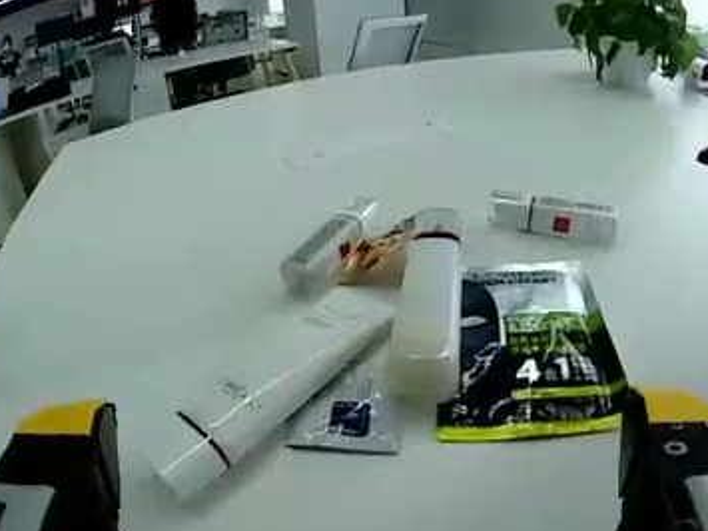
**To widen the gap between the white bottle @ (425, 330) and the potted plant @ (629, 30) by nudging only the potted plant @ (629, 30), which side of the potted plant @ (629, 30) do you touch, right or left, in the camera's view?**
Left

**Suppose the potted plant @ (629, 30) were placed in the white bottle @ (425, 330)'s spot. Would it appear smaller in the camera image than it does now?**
No

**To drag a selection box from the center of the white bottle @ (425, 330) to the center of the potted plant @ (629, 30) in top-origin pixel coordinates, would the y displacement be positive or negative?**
Negative

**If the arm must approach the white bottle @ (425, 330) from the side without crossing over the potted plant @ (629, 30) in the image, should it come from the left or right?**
Left

